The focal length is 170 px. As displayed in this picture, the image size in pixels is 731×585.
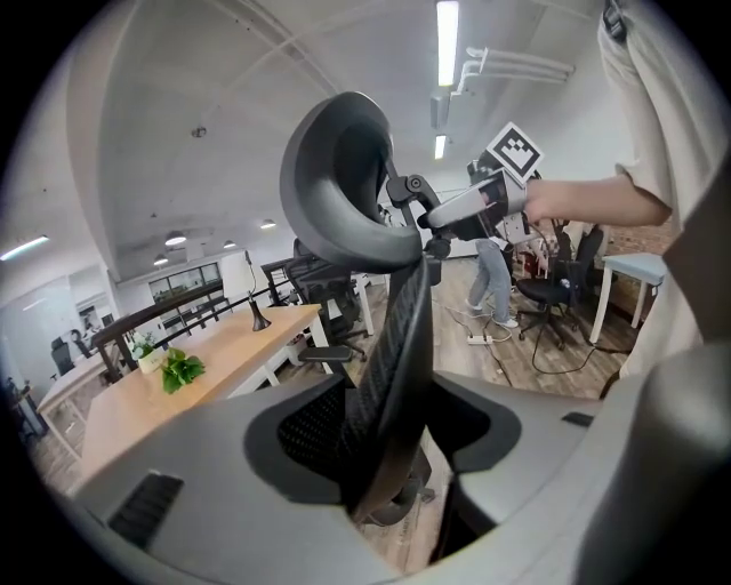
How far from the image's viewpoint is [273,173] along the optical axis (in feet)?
11.319

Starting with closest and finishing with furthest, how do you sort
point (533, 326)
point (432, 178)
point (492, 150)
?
1. point (492, 150)
2. point (533, 326)
3. point (432, 178)

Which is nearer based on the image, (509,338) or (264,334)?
(264,334)

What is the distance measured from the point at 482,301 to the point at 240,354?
2495 mm

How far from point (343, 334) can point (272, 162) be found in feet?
13.711

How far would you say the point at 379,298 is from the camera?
2.944 metres

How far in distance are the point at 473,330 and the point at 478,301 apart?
516 millimetres

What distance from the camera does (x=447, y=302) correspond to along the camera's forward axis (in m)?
2.296

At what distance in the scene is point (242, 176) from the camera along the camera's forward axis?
304.7cm

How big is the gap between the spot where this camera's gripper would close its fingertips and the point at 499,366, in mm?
1411

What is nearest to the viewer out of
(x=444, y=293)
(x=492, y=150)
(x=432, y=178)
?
(x=492, y=150)

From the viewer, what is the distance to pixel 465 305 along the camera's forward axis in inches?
82.19

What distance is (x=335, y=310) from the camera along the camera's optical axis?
1.330m

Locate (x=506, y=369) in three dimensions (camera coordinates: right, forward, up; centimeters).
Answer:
(95.0, 99.4, -58.9)

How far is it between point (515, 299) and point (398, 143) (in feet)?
13.676

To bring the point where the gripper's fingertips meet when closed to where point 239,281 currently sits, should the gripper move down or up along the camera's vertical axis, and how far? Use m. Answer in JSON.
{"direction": "up", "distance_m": 0.081}

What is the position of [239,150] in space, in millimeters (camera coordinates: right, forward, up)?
(-2557, 2201, 2609)

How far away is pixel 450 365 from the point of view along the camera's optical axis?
1.211 m

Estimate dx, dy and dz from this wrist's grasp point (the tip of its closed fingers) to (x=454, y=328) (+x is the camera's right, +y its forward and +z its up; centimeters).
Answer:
(81.6, 156.8, -36.8)

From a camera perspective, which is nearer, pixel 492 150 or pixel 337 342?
pixel 492 150

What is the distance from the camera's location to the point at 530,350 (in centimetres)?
106.7

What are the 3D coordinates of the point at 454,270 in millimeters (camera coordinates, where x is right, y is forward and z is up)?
(1871, 3851, 428)

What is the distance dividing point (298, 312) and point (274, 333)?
8.27 inches

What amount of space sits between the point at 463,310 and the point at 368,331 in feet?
3.896

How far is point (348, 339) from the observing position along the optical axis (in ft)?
6.098

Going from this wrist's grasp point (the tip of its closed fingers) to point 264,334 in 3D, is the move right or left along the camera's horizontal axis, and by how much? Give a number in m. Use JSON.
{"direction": "left", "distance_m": 0.486}

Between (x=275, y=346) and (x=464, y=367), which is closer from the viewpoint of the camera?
(x=275, y=346)
